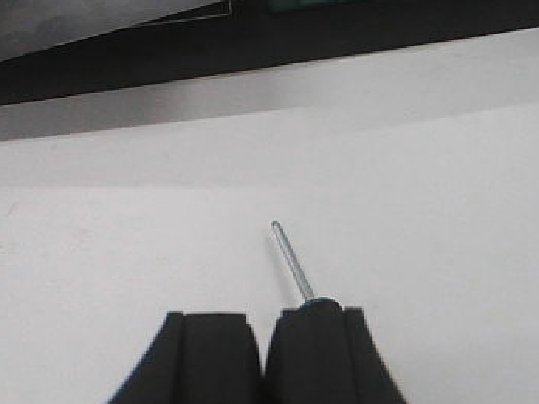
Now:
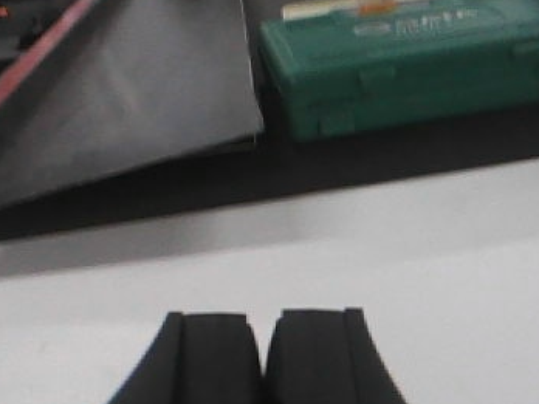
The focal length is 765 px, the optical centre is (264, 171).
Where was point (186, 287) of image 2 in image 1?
[159, 154]
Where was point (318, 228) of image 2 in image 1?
[294, 98]
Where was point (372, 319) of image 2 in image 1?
[347, 185]
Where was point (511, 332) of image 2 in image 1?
[486, 196]
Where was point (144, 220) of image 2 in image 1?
[116, 90]
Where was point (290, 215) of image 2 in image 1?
[266, 86]
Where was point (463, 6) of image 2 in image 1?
out of view
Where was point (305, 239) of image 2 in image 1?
[281, 109]
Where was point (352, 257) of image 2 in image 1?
[328, 126]
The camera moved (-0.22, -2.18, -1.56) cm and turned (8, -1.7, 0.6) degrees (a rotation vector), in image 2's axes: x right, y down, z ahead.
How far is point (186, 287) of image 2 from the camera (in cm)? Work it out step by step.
In image 1: (159, 154)
Lens distortion: small
With the camera's turn undone = (159, 154) rotated by (-8, 1.7, -0.6) degrees = (182, 262)
Disparity in y = 262 - 287 = -25 px
Pixels from centre = 262 - 171 = 91 px
Depth = (focal length * move down - pixels from centre * move ahead) / disparity = (765 * (-2.18) - 91 * (-1.56)) / (-25) = (-1667.7 - (-141.96)) / (-25) = -1525.74 / (-25) = 61.0 cm
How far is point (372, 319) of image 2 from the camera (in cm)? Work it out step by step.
In image 1: (347, 185)
Lens distortion: small
With the camera's turn undone = (347, 185) rotated by (-8, 1.7, -0.6) degrees = (372, 292)
Disparity in y = 292 - 319 = -27 px
Pixels from centre = 292 - 171 = 121 px
Depth = (focal length * move down - pixels from centre * move ahead) / disparity = (765 * (-2.18) - 121 * (-1.56)) / (-27) = (-1667.7 - (-188.76)) / (-27) = -1478.94 / (-27) = 54.8 cm
